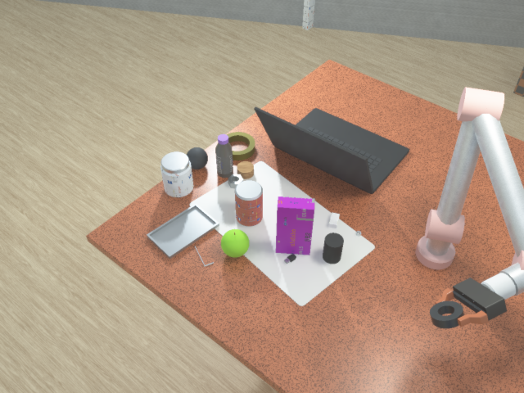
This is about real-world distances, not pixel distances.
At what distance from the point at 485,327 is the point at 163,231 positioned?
2.744 feet

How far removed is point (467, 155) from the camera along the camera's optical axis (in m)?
1.20

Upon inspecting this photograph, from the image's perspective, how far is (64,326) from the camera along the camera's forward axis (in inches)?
84.39

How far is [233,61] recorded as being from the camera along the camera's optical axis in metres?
3.48

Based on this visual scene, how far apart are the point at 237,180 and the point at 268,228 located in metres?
0.21

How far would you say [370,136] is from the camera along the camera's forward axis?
68.14 inches

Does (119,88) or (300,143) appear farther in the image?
(119,88)

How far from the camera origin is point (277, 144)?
1677 mm

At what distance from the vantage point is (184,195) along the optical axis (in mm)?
1551

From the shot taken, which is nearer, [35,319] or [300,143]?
[300,143]

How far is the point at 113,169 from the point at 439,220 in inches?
74.75

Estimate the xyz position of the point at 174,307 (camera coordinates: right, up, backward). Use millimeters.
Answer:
(-211, -268, -1314)

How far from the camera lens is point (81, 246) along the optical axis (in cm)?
242.3

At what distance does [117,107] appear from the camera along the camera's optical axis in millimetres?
3139

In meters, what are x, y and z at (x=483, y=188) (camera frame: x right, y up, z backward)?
(0.646, 0.023, -1.584)

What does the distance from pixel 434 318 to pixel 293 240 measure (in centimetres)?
42.5

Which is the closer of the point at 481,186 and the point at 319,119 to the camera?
the point at 481,186
